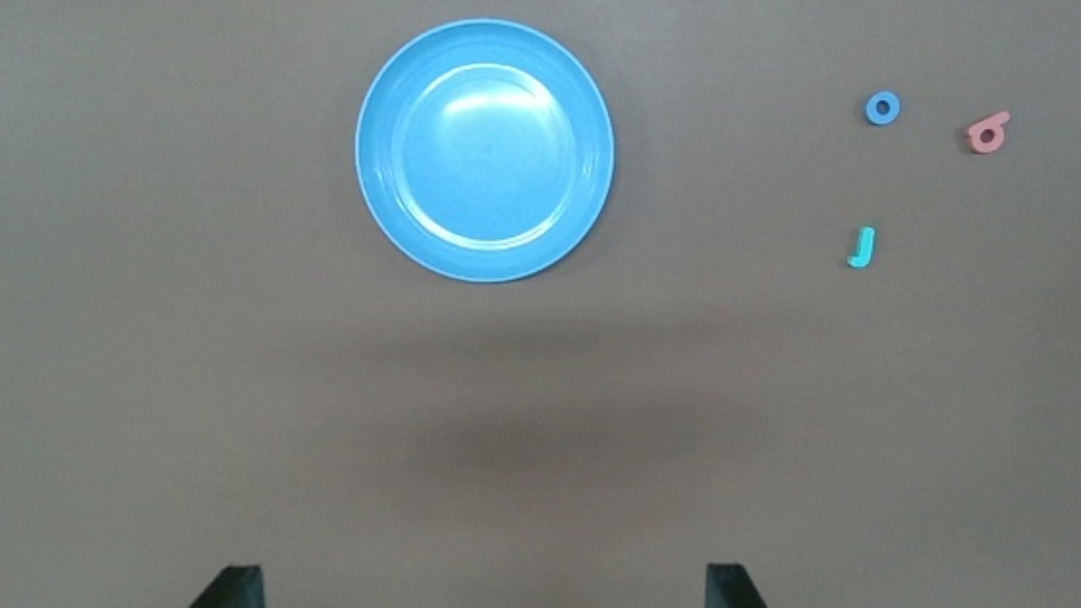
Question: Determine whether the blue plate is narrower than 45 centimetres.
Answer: yes

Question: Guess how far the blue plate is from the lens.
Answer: approx. 58.2 centimetres

